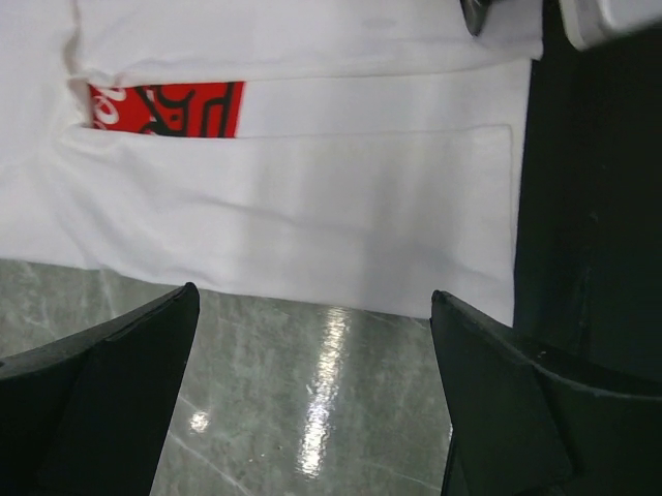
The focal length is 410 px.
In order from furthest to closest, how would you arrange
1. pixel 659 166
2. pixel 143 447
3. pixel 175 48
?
1. pixel 175 48
2. pixel 659 166
3. pixel 143 447

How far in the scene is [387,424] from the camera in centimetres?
28.5

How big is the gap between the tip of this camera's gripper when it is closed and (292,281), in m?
0.16

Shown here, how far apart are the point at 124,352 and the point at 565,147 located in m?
0.29

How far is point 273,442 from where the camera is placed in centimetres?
30.3

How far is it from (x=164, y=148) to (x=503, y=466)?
0.35m

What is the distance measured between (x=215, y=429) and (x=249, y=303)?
0.10m

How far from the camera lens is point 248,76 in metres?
0.34

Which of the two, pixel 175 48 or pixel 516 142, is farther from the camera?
pixel 175 48

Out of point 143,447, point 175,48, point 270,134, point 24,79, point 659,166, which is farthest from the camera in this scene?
point 24,79

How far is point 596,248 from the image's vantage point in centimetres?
26.2

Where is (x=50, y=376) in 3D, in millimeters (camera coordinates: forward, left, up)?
(72, 51, -23)

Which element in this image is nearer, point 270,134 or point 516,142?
point 516,142

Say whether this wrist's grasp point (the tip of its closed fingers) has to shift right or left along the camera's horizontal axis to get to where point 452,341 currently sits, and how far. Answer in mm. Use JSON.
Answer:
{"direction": "right", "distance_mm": 44}

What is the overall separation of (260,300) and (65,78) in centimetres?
29.6

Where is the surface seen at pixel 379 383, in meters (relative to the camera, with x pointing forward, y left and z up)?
(0.289, -0.035, -0.095)

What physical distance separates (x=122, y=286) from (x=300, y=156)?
0.19 m

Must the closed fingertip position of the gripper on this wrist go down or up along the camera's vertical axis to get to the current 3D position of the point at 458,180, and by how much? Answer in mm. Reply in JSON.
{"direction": "up", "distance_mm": 68}

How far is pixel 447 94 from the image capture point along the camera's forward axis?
29.8 centimetres

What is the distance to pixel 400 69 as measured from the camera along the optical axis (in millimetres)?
308

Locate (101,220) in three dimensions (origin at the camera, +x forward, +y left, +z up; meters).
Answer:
(0.359, 0.203, 0.027)

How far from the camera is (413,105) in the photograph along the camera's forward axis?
303 mm

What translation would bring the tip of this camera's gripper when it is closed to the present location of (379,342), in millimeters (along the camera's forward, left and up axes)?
(143, -42, -49)

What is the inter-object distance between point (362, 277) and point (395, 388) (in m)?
0.08

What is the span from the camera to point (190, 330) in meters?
0.14

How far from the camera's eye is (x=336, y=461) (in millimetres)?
291
